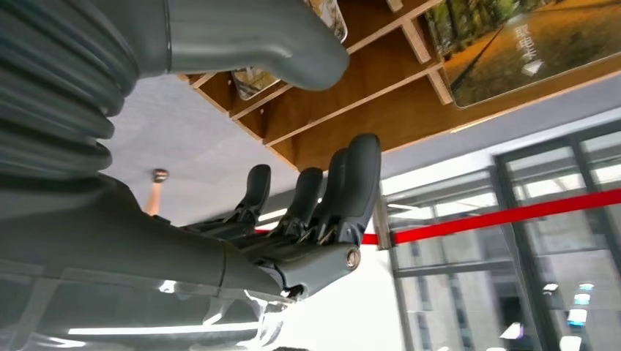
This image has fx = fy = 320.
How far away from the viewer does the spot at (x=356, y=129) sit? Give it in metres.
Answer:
0.170
